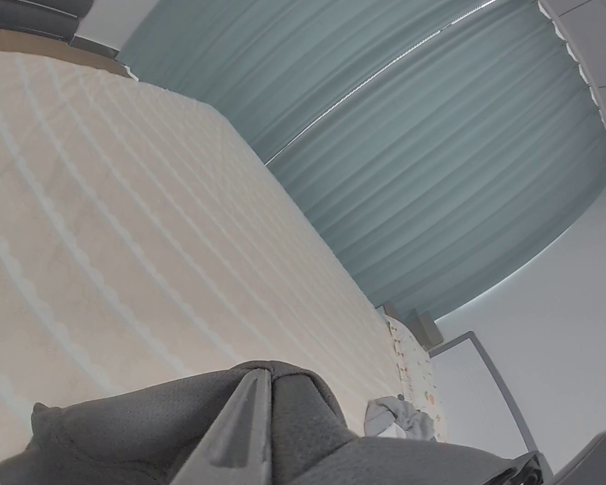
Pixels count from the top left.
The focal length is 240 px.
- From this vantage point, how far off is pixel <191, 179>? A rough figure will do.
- approx. 53 cm
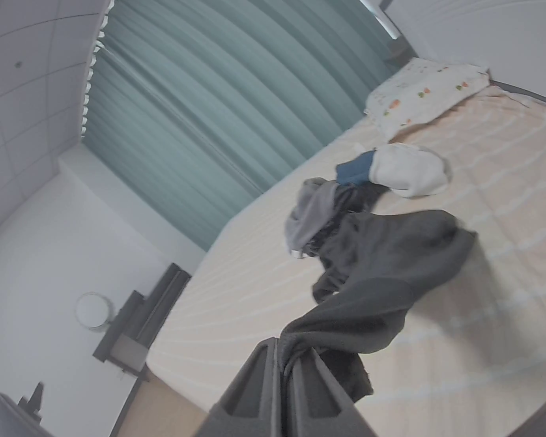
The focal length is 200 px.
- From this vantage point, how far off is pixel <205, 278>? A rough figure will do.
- approx. 125 cm
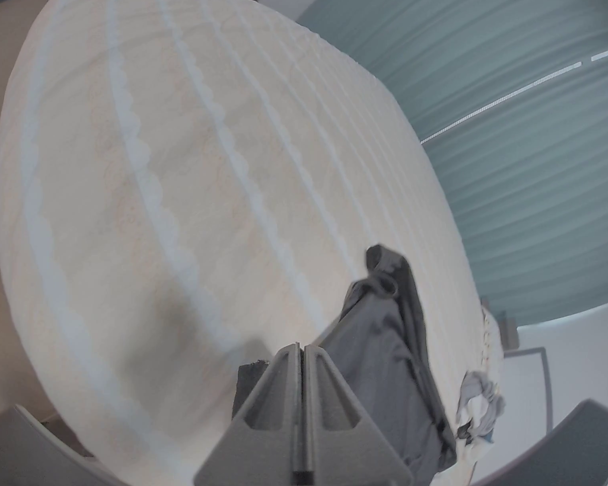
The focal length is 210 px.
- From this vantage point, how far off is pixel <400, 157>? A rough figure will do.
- approx. 54 cm
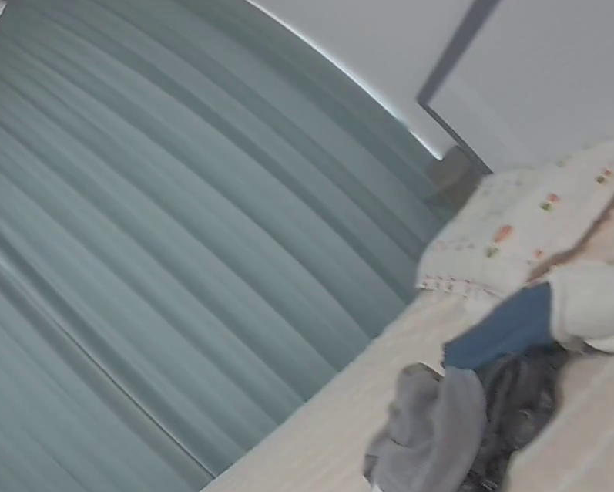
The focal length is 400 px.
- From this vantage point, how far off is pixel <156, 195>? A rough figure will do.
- approx. 172 cm
